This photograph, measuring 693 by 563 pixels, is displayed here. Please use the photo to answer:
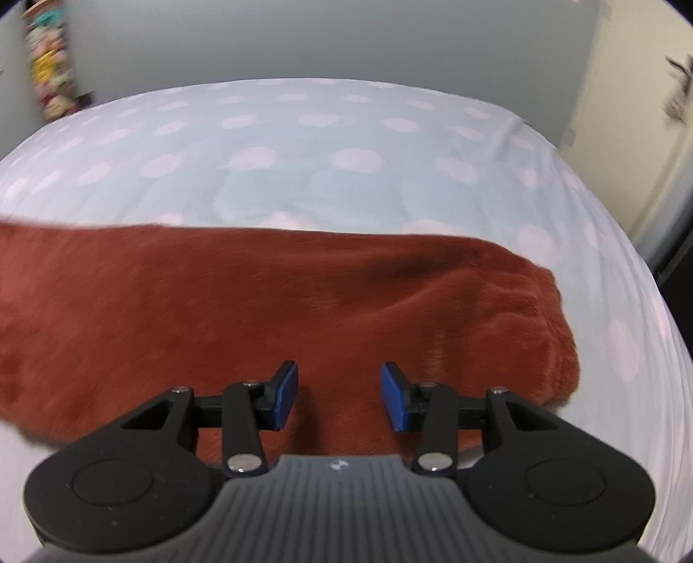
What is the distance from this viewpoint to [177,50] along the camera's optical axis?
1119 mm

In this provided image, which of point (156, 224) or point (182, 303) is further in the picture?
point (156, 224)

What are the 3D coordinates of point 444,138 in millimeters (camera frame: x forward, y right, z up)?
(510, 177, 271)

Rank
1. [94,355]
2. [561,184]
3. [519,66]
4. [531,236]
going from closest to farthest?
[94,355], [531,236], [561,184], [519,66]

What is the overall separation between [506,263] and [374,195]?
0.582 feet

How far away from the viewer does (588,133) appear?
4.159 feet

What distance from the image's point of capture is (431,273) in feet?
0.832

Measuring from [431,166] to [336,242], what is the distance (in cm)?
25.7

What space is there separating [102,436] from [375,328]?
0.564 ft

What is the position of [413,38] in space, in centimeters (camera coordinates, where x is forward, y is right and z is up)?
(110.3, 31.0, 113.8)

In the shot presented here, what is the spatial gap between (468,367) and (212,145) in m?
0.473

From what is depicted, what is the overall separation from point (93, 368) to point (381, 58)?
1542 mm

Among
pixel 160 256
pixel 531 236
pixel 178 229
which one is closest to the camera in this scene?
pixel 160 256

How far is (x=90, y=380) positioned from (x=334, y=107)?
61.1 centimetres

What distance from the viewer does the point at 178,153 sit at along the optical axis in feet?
1.406

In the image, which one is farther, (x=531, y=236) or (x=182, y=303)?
(x=531, y=236)

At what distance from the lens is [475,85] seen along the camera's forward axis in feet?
4.110

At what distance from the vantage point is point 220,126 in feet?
1.632

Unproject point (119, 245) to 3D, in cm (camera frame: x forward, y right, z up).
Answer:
(27.2, -23.0, 4.7)

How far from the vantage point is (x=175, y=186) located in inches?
14.47

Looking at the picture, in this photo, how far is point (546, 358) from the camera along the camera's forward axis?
20.1cm

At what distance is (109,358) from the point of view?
19.9 centimetres
